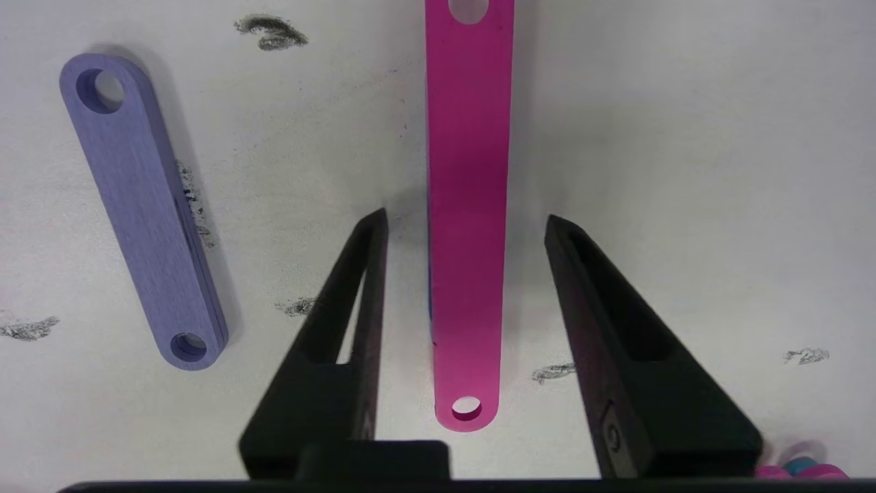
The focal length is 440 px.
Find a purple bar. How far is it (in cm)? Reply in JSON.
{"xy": [139, 205], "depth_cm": 11.4}
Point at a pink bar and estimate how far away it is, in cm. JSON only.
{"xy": [469, 205], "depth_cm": 11.2}
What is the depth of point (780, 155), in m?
0.130
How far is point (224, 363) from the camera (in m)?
0.141
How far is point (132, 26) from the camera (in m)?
0.108
